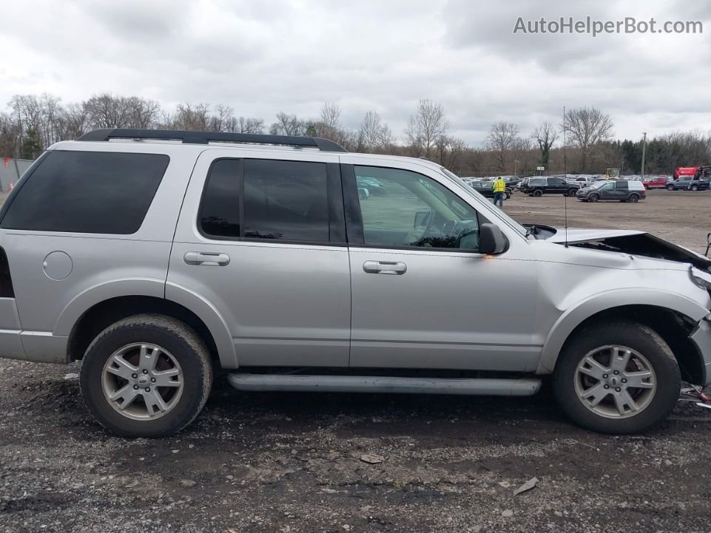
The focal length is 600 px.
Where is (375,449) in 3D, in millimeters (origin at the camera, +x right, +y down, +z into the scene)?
(131, 1202, 3932)

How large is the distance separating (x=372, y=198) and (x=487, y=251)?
0.86m

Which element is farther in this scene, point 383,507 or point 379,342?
point 379,342

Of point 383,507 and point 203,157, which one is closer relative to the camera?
point 383,507

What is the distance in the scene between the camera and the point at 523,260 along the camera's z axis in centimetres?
399

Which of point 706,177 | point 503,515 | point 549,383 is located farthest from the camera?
point 706,177

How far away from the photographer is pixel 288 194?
4.11 meters

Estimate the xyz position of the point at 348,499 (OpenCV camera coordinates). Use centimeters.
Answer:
(-4, 129, 333)

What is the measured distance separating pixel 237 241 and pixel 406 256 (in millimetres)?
1119

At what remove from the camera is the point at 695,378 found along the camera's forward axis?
4244 millimetres

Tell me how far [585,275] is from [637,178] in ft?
238

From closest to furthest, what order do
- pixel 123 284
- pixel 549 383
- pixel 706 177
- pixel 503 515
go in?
pixel 503 515
pixel 123 284
pixel 549 383
pixel 706 177

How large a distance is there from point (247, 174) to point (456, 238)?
1.49m

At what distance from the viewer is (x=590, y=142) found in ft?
128

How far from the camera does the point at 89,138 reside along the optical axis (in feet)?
13.9

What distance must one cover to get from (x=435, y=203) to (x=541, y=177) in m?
52.4

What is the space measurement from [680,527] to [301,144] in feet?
10.8

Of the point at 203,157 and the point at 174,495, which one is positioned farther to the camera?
the point at 203,157

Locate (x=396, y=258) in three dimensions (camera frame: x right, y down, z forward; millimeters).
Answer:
(272, -54, 3955)

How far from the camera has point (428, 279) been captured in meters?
3.94

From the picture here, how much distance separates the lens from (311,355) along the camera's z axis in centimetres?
404

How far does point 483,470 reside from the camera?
3688mm

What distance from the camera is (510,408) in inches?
185
